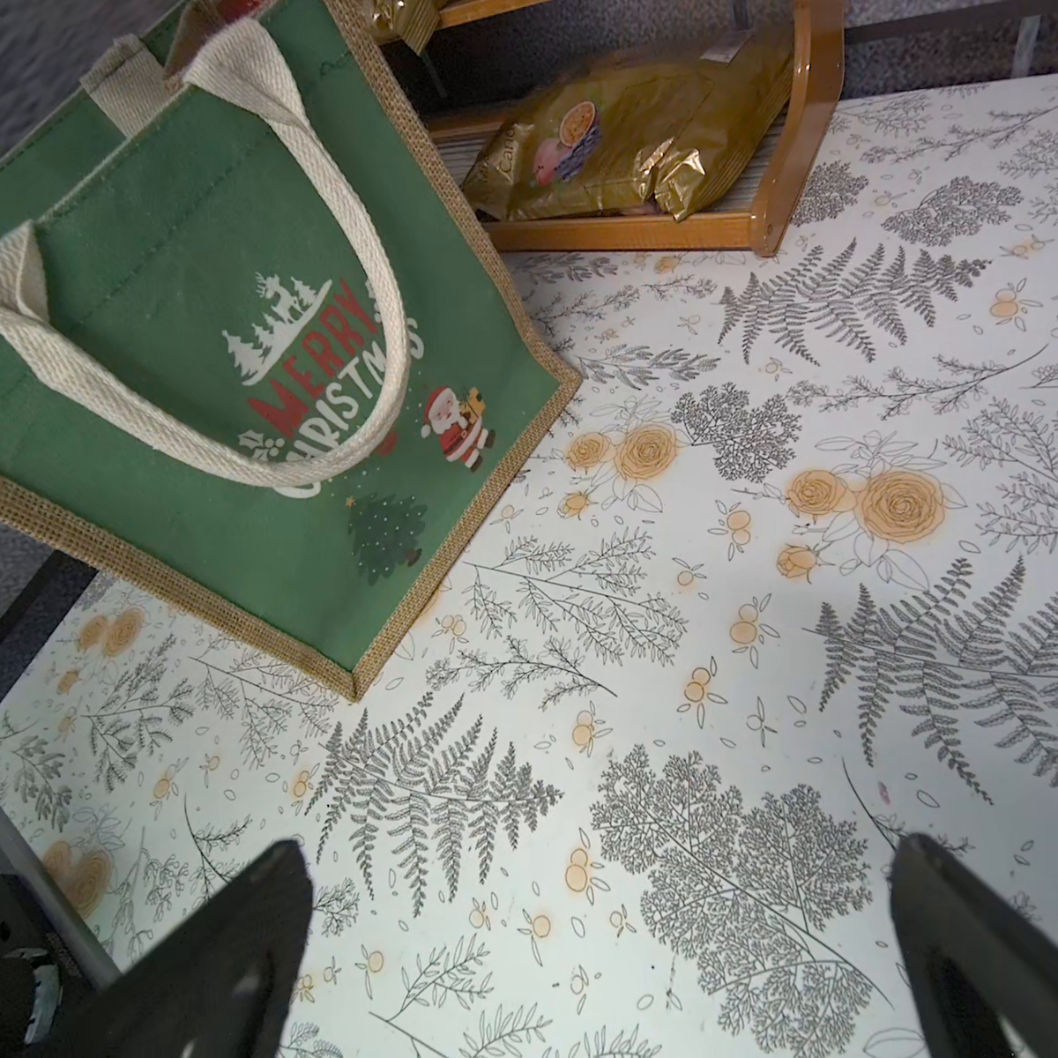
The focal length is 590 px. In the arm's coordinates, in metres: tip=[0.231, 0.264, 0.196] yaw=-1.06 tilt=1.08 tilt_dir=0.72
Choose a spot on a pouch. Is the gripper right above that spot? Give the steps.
Pouch: pixel (179, 386)
Going straight down, the gripper lands at: (760, 919)
Error right in the image ≈ -0.188 m
Error up in the image ≈ 0.170 m
Image right, in the arm's axes = (cos(yaw), sin(yaw)) = (cos(-1.06), sin(-1.06)) = (0.489, -0.872)
Image up, in the arm's axes = (-sin(yaw), cos(yaw)) = (0.872, 0.489)
Move = error right * image right + error up * image up = -0.188 * (0.489, -0.872) + 0.170 * (0.872, 0.489) = (0.056, 0.247) m
Goal = tip + move = (0.231, 0.264) + (0.056, 0.247) = (0.287, 0.511) m
Length of the move = sqrt(0.056^2 + 0.247^2) = 0.253 m
Lined up (within 0.02 m)? 0.253 >= 0.02, so no
